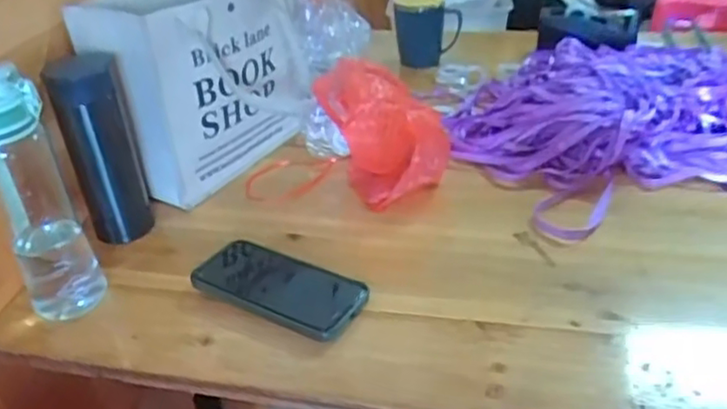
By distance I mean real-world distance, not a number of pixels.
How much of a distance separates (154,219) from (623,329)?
514 mm

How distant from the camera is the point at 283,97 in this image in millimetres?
823

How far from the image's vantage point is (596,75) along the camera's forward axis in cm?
83.8

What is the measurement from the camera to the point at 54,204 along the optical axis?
0.612 metres

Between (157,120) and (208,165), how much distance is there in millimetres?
89

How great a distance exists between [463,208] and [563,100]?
0.618 ft

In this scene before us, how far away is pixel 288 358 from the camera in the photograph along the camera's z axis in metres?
0.572

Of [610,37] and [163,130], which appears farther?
[610,37]

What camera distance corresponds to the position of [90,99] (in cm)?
65.5

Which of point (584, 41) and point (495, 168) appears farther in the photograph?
point (584, 41)

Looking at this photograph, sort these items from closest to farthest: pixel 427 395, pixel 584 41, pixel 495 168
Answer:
1. pixel 427 395
2. pixel 495 168
3. pixel 584 41

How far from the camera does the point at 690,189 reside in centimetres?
74.3

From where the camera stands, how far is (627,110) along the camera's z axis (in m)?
0.765

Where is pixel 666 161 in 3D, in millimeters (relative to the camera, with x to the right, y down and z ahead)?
(347, -49, 769)

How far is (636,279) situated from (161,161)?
0.516m

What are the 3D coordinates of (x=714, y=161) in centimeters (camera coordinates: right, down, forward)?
(39.8, -4.9, 76.2)

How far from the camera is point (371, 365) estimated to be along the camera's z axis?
1.816 feet

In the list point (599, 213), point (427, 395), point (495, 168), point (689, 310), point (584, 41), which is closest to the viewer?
point (427, 395)

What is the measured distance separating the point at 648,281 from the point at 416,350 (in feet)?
0.778

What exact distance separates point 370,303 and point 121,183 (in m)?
0.313

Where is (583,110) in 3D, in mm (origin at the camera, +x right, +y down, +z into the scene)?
(252, -108, 767)

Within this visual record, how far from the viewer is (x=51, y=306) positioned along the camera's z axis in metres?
0.631

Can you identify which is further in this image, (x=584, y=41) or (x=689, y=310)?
(x=584, y=41)
